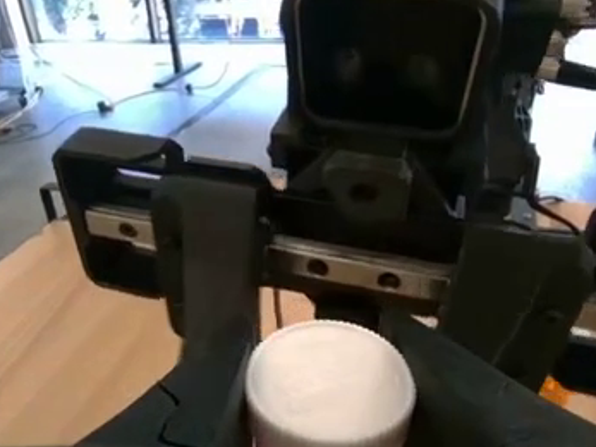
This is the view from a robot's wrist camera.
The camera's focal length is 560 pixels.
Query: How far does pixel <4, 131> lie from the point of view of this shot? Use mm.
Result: Roughly 3603 millimetres
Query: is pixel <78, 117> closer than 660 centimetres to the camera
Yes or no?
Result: Yes
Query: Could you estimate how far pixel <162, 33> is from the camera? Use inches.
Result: Roughly 178.3 inches
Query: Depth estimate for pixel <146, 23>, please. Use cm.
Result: Roughly 446.6 centimetres
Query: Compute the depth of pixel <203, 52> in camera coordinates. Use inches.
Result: Roughly 182.0 inches
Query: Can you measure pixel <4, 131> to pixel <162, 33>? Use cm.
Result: Roughly 156.5 centimetres
